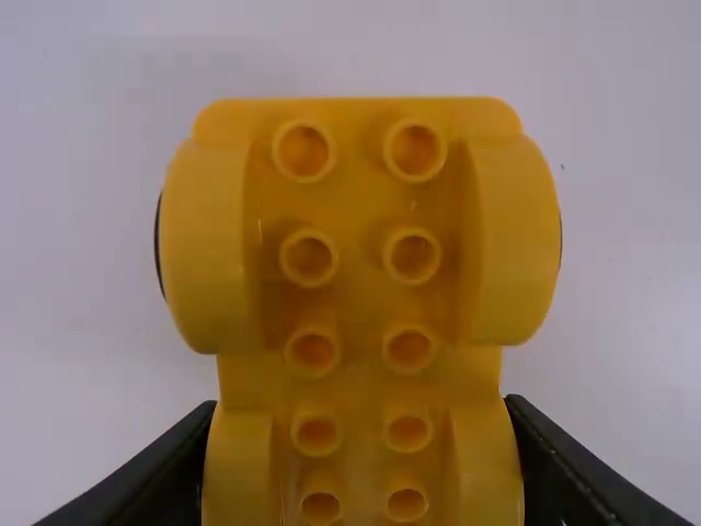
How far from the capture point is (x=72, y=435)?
0.15 meters

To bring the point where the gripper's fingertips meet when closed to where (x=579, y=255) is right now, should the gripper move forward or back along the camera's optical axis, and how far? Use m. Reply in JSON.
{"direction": "forward", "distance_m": 0.034}

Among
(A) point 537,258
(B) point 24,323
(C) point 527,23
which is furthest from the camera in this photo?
(B) point 24,323

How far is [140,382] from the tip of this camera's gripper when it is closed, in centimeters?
9.2

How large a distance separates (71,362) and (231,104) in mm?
124

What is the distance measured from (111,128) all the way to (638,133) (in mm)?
155

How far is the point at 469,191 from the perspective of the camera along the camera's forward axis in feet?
0.21

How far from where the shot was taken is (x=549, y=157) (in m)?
0.12

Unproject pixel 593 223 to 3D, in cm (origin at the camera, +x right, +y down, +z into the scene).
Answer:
(6.9, -1.3, 12.6)

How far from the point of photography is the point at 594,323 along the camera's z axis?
13.2cm

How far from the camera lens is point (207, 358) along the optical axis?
143 millimetres

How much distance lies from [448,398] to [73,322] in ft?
0.43

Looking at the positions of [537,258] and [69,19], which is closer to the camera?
[537,258]

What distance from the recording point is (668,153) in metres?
0.12

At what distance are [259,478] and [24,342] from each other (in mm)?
121

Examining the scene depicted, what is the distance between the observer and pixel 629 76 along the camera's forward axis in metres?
0.12

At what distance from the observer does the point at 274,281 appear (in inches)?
2.80

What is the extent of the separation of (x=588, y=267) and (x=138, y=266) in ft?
0.46

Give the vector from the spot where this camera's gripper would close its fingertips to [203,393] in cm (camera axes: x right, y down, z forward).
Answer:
(-5.4, 0.9, 5.1)

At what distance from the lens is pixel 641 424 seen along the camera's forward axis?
13.8 centimetres

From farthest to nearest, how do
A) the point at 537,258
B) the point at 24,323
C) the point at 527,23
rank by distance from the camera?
the point at 24,323
the point at 527,23
the point at 537,258

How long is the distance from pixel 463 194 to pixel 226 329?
0.04 meters

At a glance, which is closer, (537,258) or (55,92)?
(537,258)

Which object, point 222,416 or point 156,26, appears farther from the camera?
point 156,26

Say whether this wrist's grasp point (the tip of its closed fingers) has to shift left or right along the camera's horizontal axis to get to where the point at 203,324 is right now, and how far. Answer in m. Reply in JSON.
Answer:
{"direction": "left", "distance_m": 0.024}

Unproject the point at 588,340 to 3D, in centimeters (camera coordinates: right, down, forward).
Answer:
(7.2, 2.3, 13.4)

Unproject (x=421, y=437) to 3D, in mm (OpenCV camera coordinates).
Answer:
(11, 31, 77)
